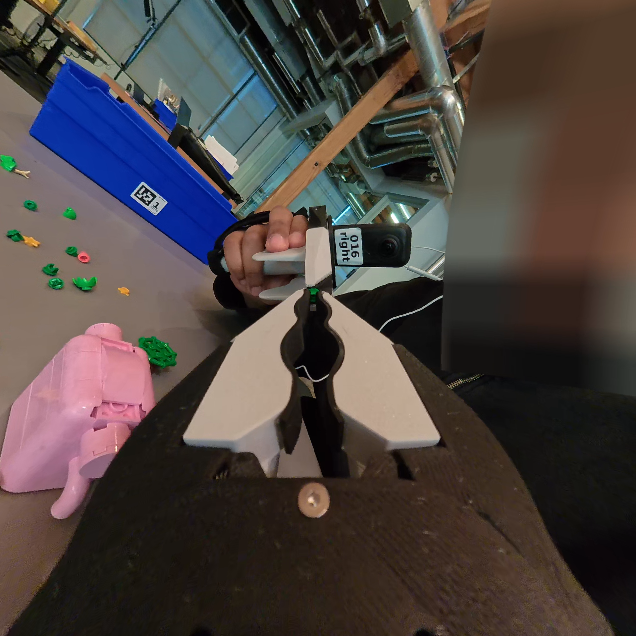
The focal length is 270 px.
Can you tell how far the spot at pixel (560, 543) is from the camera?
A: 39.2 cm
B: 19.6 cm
B
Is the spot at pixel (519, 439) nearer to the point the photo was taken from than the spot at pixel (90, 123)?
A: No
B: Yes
B
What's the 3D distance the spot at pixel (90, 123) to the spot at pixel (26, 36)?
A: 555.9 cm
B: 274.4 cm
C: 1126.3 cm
A
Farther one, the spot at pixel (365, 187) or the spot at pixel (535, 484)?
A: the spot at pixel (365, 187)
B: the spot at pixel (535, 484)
A
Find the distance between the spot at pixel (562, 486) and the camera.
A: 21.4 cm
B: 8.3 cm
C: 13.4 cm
A
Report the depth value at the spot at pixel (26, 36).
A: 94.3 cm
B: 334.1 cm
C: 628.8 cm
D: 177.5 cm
B
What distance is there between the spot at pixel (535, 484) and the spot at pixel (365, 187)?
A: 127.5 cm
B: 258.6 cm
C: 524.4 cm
C
